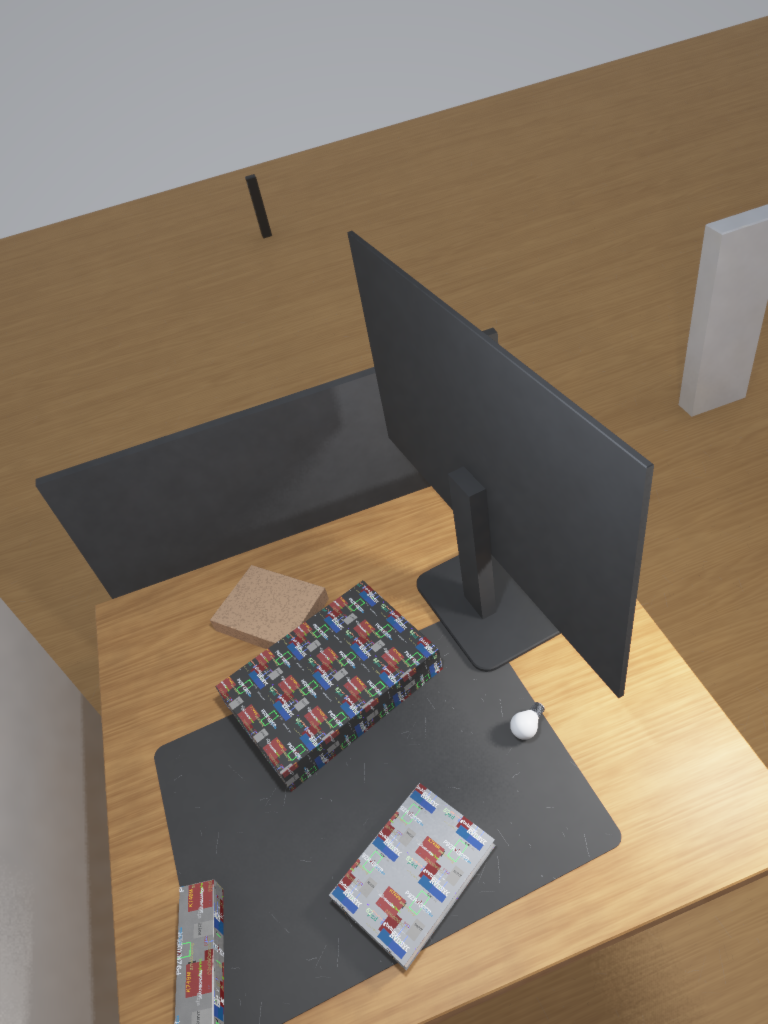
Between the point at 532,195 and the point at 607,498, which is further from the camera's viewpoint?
the point at 532,195

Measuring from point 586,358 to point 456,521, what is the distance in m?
1.96

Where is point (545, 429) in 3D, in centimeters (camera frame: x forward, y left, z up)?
(75.4, -16.4, 8.4)

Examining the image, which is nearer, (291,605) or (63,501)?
(291,605)

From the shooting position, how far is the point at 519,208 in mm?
3779

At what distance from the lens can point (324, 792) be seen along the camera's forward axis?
1.01 meters

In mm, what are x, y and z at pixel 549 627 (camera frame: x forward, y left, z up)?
(1128, -251, -176)

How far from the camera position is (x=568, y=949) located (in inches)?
33.05

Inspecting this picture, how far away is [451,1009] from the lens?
81.8cm

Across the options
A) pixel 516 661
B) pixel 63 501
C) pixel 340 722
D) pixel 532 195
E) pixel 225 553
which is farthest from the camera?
pixel 532 195

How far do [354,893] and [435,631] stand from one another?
40.2 cm

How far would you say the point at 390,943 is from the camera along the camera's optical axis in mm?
853

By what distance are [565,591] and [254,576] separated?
584 mm

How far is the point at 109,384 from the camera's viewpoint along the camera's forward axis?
3.22 metres

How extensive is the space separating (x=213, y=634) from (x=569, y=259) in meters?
2.73

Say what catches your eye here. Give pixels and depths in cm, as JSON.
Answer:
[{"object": "box", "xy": [267, 607], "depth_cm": 121.9}]

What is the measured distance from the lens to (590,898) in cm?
87.2

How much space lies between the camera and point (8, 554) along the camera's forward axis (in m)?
2.55
